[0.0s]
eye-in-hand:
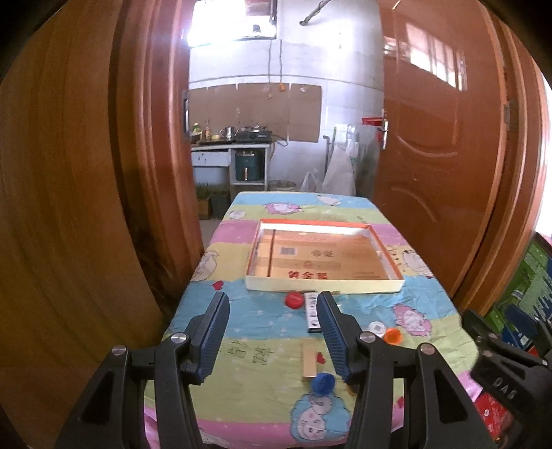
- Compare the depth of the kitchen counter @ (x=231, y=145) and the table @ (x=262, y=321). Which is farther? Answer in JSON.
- {"value": "kitchen counter"}
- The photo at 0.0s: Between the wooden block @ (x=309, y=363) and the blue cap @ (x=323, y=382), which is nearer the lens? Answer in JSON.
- {"value": "blue cap"}
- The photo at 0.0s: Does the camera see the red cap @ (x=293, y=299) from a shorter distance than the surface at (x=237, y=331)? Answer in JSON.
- {"value": false}
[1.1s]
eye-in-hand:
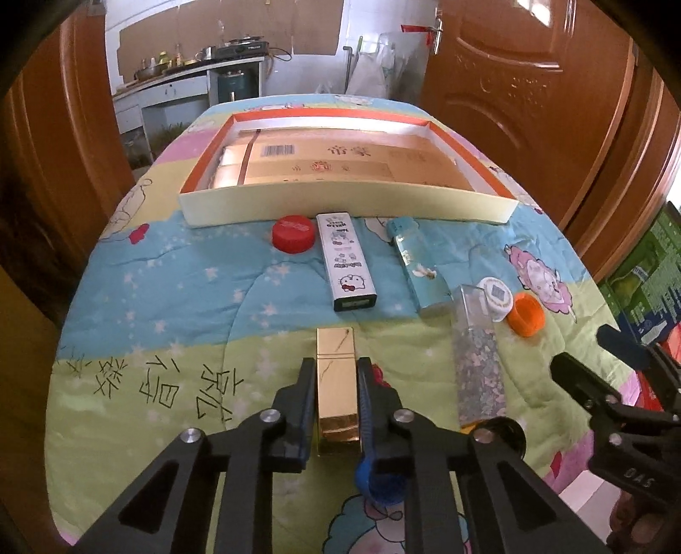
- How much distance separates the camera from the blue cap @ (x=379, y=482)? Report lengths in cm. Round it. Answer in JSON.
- {"value_cm": 8}
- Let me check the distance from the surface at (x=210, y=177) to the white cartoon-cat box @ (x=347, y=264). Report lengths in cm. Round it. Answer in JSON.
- {"value_cm": 17}
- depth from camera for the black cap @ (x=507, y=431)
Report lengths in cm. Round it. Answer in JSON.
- {"value_cm": 9}
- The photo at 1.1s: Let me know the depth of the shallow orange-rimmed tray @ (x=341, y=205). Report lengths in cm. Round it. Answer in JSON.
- {"value_cm": 19}
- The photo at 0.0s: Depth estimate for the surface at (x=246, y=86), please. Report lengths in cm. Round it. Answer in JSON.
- {"value_cm": 180}
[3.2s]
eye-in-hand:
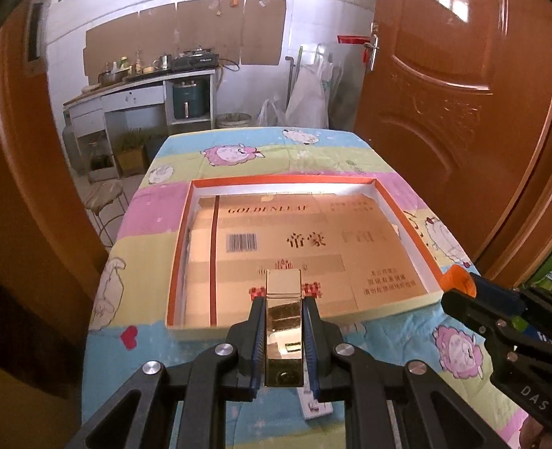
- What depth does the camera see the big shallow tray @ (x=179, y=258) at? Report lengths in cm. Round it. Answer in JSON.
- {"value_cm": 24}
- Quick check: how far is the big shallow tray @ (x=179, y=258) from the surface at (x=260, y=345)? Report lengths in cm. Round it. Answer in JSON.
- {"value_cm": 19}
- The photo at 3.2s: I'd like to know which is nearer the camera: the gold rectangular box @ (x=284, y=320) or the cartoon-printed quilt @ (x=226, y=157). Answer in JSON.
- {"value": "gold rectangular box"}
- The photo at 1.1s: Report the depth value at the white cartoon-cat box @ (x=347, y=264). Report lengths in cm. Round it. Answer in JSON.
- {"value_cm": 16}
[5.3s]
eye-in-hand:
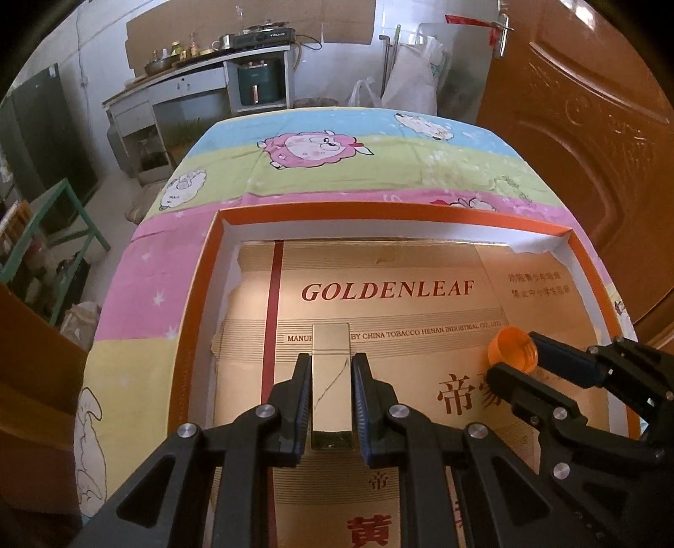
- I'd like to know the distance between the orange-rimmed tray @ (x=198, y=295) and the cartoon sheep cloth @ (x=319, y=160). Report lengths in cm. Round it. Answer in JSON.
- {"value_cm": 19}
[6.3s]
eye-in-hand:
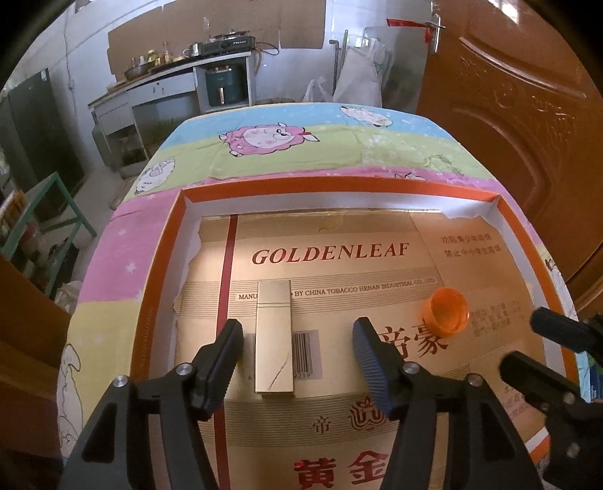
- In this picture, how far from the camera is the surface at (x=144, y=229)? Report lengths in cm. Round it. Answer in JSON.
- {"value_cm": 17}
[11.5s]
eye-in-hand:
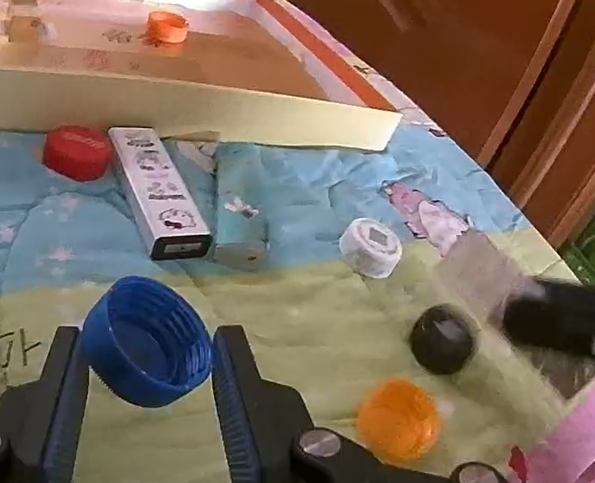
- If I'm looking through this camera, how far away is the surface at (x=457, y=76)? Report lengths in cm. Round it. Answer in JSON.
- {"value_cm": 74}
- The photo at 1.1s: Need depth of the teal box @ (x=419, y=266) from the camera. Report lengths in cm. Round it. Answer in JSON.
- {"value_cm": 16}
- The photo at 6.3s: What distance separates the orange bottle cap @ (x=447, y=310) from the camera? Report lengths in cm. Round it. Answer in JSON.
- {"value_cm": 12}
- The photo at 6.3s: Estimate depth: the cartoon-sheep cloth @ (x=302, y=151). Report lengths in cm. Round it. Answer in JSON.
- {"value_cm": 25}
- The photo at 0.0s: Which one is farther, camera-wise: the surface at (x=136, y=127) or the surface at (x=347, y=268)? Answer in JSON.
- {"value": "surface at (x=347, y=268)"}
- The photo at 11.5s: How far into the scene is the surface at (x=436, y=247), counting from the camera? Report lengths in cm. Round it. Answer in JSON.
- {"value_cm": 30}
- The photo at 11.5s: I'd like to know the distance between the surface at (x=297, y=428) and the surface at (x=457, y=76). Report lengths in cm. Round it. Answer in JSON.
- {"value_cm": 74}
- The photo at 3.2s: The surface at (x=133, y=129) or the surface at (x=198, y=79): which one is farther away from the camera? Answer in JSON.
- {"value": "surface at (x=133, y=129)"}
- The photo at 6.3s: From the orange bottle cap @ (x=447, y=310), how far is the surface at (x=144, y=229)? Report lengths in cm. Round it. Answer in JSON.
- {"value_cm": 25}
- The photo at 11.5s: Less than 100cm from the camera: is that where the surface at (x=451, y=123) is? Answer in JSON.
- {"value": true}
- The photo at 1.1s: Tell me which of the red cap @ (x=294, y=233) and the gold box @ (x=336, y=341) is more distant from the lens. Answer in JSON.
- {"value": "red cap"}
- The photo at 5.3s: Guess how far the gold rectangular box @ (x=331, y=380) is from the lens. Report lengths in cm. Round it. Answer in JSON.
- {"value_cm": 10}
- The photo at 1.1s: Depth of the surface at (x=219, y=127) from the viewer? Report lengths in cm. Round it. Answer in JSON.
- {"value_cm": 33}
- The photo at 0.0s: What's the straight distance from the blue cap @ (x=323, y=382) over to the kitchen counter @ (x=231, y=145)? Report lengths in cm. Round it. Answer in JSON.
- {"value_cm": 180}
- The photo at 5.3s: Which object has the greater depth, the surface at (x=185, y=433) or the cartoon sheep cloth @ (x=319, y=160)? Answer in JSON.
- {"value": "cartoon sheep cloth @ (x=319, y=160)"}
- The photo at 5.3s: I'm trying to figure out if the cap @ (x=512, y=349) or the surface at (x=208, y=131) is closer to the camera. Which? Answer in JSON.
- {"value": "cap @ (x=512, y=349)"}
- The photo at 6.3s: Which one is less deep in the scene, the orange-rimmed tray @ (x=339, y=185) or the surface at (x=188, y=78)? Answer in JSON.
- {"value": "orange-rimmed tray @ (x=339, y=185)"}
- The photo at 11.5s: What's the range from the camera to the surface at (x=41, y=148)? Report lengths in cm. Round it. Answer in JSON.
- {"value_cm": 22}
